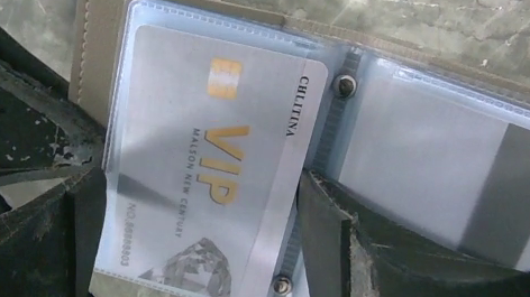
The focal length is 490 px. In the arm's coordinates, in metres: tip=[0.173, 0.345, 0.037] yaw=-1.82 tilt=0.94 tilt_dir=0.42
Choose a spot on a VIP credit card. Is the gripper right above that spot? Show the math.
VIP credit card: at (218, 99)
Going straight down, the gripper lands at: (200, 180)
Error right in the image ≈ 0.012 m
Error up in the image ≈ 0.027 m
Image right, in the arm's axes = (cos(yaw), sin(yaw)) = (cos(-1.82), sin(-1.82)) = (-0.247, -0.969)
Image up, in the arm's axes = (-sin(yaw), cos(yaw)) = (0.969, -0.247)
Move = error right × image right + error up × image up = 0.012 × (-0.247, -0.969) + 0.027 × (0.969, -0.247) = (0.023, -0.018) m
Goal = tip + move = (0.173, 0.345) + (0.023, -0.018) = (0.196, 0.327) m
Length of the move = √(0.023² + (-0.018)²) = 0.029 m
Lined up (within 0.02 m)? 0.029 ≥ 0.02, so no
